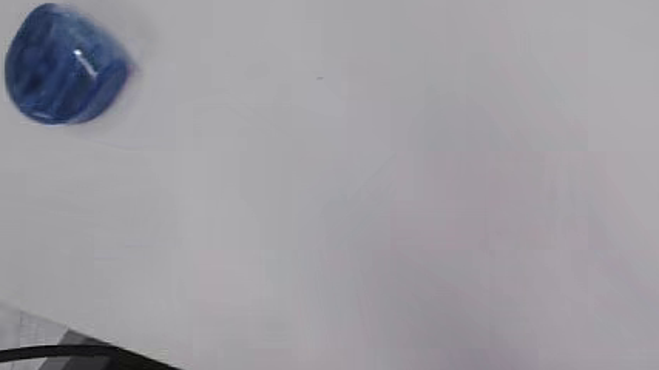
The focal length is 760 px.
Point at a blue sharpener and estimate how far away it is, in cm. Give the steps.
Location: (68, 67)
Edge pixels: (30, 120), (94, 23)
Span in pixels = √((94 - 30)² + (120 - 23)²) = 116 px
Physical span ≈ 4.3 cm
Distance = focal length · physical span / span in pixels = 760 · 4.3 / 116 = 28.2 cm
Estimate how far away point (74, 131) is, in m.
0.304
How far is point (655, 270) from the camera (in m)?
0.287
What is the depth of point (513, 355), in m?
0.301
